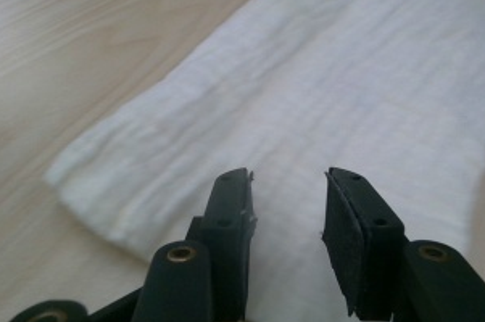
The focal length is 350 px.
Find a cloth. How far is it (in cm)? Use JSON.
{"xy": [364, 86], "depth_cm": 18.8}
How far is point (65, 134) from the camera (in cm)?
14.0
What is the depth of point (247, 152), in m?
0.15
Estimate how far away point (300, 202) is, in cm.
14.5
